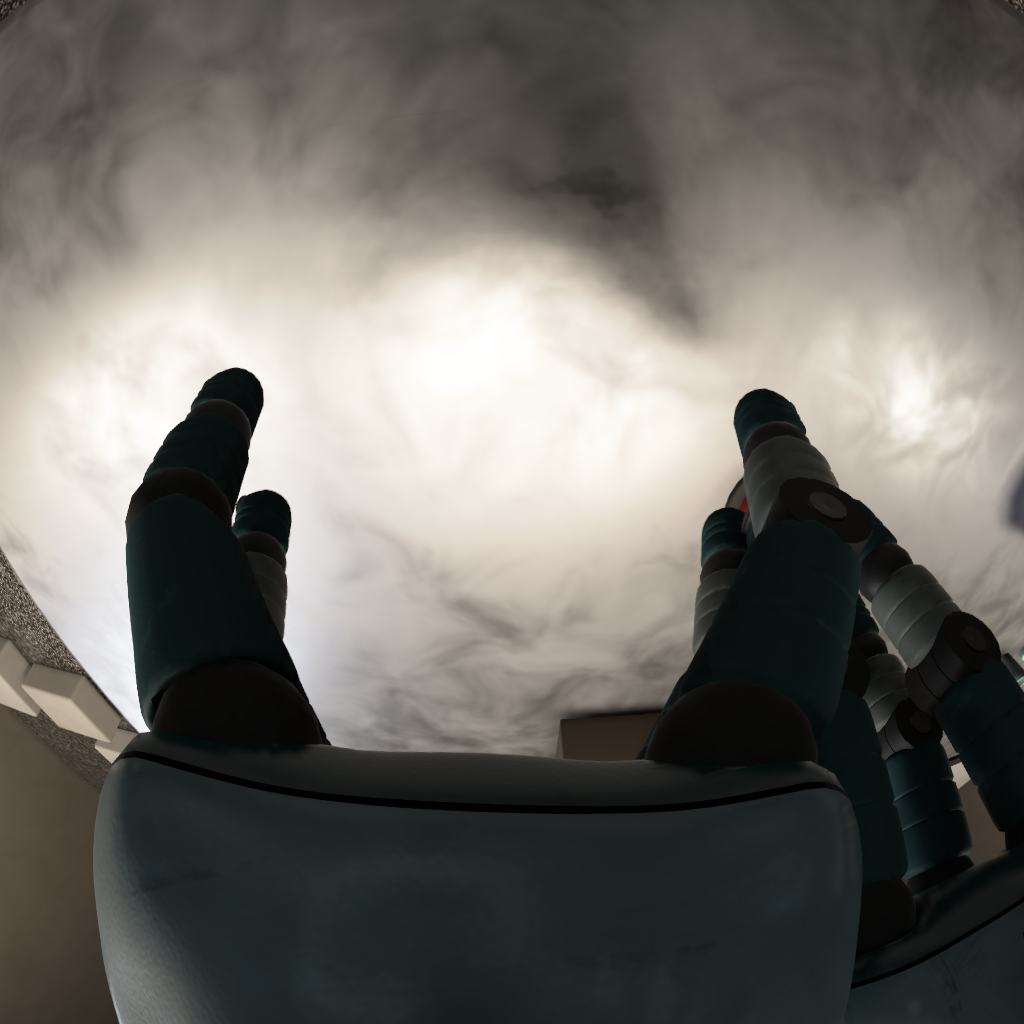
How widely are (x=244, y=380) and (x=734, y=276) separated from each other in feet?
0.64

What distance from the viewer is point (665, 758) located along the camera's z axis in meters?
0.04

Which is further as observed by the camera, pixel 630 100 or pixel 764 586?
pixel 630 100

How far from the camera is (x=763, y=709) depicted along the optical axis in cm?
4.4

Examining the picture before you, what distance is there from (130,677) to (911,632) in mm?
565

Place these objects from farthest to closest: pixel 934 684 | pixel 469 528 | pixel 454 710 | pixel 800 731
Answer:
pixel 454 710, pixel 469 528, pixel 934 684, pixel 800 731

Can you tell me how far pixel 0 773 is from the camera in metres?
2.08

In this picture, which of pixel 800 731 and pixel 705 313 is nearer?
pixel 800 731

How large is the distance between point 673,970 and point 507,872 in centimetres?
1.3

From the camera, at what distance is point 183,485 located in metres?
0.07

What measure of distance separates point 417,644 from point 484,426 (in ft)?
0.55

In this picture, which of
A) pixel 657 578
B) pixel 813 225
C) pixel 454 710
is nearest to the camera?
pixel 813 225

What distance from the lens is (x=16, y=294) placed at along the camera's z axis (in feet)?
0.58

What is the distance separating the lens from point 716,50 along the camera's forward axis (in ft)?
0.44

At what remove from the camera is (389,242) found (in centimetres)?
18.7

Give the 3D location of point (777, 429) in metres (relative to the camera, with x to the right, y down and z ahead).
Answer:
(0.055, -0.017, 0.096)

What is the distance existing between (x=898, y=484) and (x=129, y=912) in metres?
0.36

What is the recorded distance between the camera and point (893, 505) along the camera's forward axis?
26.6 centimetres

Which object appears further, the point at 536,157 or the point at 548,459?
the point at 548,459

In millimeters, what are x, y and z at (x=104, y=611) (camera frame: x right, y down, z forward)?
(-340, 83, 328)

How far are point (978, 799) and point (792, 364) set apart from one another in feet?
19.13

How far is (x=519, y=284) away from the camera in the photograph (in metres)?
0.20

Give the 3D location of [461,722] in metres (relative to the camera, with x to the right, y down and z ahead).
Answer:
(-0.041, 0.172, 0.395)
